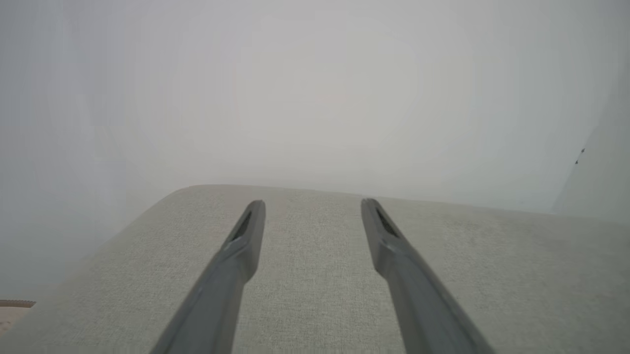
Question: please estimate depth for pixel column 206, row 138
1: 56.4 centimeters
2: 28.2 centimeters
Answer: 1

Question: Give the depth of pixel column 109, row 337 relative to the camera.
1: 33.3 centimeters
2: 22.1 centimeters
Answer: 2

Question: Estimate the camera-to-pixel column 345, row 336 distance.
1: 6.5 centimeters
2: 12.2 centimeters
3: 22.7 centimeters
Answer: 3

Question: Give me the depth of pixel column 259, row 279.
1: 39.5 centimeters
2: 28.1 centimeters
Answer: 2

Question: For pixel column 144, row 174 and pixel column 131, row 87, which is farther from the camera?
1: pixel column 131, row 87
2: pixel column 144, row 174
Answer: 2

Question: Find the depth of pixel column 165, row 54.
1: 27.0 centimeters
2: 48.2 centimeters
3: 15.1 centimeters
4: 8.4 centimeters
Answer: 2

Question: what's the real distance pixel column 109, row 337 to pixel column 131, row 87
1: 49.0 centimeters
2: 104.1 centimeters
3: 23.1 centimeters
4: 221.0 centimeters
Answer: 1

